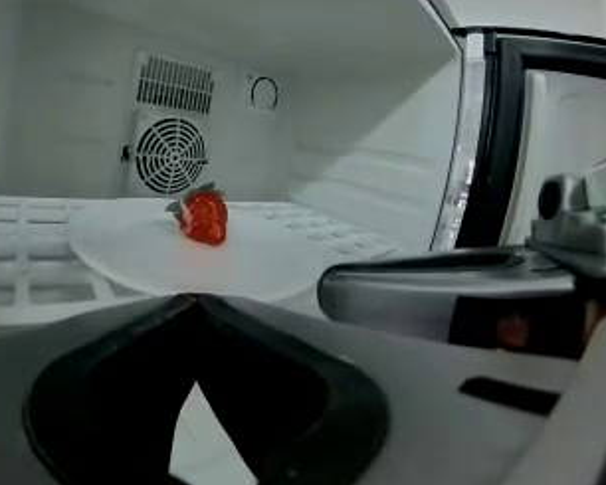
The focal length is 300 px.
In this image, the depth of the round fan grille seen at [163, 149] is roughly 0.25 m.
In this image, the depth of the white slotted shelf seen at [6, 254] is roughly 0.10 m.
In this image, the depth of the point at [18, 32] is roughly 0.12 m.
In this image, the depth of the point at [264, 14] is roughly 0.20 m.
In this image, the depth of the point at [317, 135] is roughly 0.36 m.
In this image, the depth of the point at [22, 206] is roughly 0.15 m.
